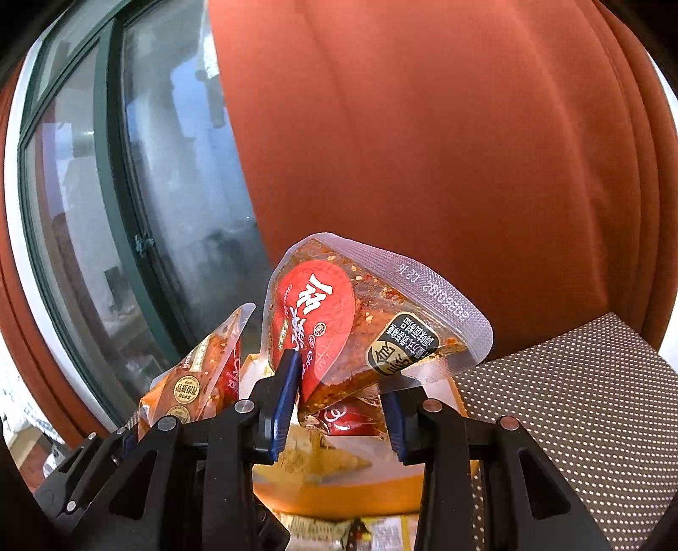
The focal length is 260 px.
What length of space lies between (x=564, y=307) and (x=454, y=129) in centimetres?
43.2

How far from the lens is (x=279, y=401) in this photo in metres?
0.082

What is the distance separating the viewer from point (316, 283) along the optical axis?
0.394ft

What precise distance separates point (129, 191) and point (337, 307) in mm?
733

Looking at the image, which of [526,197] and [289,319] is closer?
[289,319]

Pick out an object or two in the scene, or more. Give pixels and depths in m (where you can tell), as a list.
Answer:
- orange box (339, 495)
- orange-label packet (199, 381)
- rust-orange curtain (424, 147): 0.355 m

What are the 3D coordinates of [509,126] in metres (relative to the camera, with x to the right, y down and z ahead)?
(0.291, -0.272, 0.322)

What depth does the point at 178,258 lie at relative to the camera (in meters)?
0.601

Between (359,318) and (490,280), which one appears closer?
(359,318)

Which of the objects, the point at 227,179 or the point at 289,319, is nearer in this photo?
the point at 289,319

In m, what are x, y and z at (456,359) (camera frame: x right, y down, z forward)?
(0.044, 0.028, 0.090)

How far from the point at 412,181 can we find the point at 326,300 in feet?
1.100

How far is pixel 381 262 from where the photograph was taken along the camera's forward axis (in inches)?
4.47

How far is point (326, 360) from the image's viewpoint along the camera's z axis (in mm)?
97

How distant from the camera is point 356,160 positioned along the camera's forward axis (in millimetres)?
372

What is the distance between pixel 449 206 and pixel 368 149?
157mm

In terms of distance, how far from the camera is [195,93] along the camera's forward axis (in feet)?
1.428

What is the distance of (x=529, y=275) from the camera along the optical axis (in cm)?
40.8
